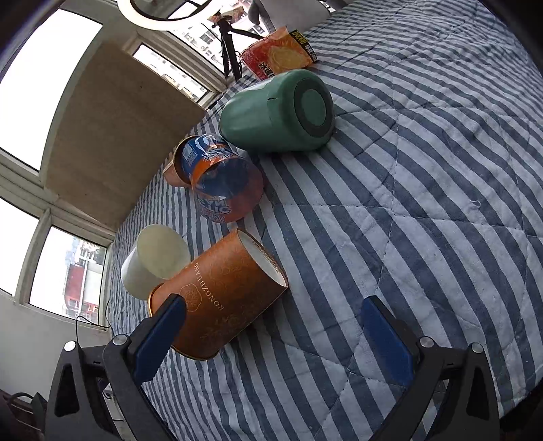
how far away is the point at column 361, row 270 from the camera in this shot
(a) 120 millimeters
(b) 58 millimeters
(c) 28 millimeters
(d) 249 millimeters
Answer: a
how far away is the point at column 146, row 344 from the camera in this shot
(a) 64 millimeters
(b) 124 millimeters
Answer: a
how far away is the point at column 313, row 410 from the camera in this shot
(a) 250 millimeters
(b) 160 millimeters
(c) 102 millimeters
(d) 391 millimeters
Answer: c
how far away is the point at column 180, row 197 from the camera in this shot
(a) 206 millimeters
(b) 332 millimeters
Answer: b
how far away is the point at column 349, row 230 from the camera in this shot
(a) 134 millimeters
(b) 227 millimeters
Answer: a
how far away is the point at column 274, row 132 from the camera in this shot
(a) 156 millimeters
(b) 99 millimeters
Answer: a
